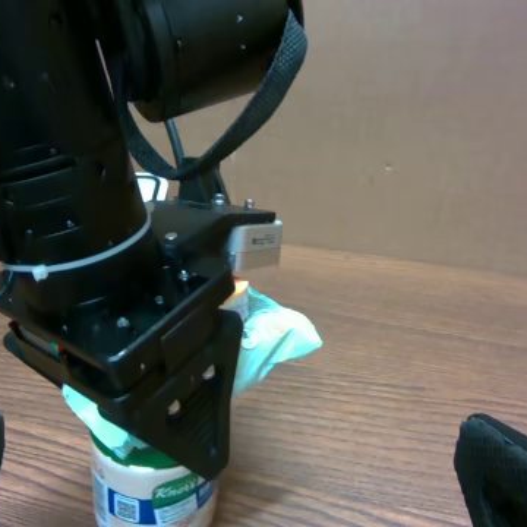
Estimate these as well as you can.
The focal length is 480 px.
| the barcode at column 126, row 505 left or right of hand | left |
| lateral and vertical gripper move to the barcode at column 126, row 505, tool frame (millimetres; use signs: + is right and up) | -46, -113 |
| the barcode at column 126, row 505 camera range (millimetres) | 208 |
